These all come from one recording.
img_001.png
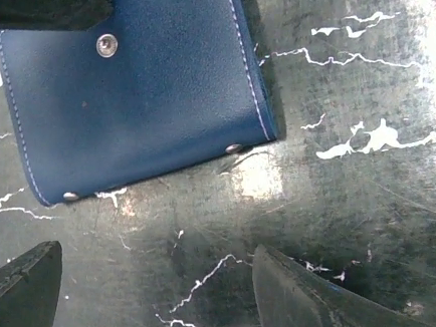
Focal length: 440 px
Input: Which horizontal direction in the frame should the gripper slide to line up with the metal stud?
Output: Left
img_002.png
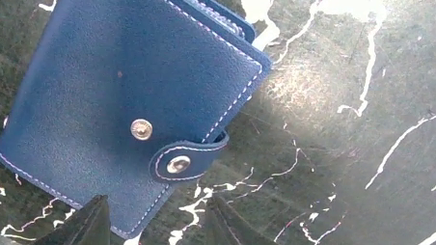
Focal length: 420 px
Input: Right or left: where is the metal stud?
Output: Left
